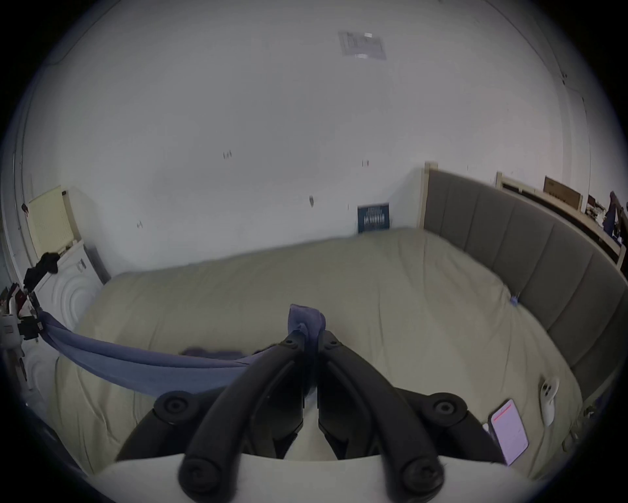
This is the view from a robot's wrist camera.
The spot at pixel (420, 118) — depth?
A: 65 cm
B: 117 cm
A
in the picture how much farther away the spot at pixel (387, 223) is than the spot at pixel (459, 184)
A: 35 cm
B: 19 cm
A
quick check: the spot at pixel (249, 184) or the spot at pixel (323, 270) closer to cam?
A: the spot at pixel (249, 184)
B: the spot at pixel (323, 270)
B
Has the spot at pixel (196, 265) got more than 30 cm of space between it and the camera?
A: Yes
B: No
A
